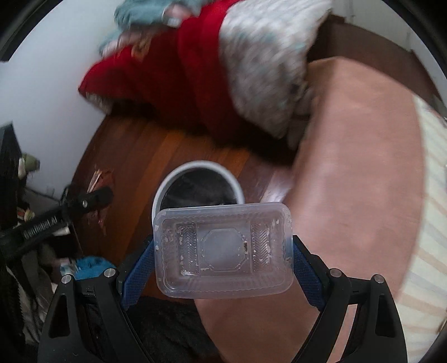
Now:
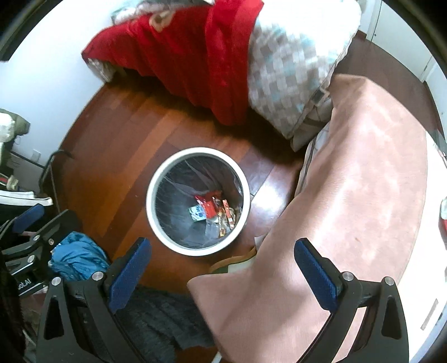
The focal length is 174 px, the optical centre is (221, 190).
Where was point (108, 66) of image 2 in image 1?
[106, 98]
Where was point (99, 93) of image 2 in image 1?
[102, 125]
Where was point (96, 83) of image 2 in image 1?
[98, 116]
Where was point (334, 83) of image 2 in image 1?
[310, 71]
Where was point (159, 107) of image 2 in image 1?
[160, 130]
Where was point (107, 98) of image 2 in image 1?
[110, 129]
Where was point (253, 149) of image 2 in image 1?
[252, 156]
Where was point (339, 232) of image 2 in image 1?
[319, 219]
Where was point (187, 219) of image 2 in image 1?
hidden
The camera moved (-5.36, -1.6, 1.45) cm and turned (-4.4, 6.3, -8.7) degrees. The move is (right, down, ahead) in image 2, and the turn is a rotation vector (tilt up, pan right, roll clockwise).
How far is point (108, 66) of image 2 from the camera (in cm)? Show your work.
Match in image 1: (106, 98)
Lens distortion: too large to triangulate
Depth ≈ 88.2 cm
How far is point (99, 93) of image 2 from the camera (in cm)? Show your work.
Match in image 1: (102, 125)
Lens distortion: too large to triangulate
Depth ≈ 103.3 cm
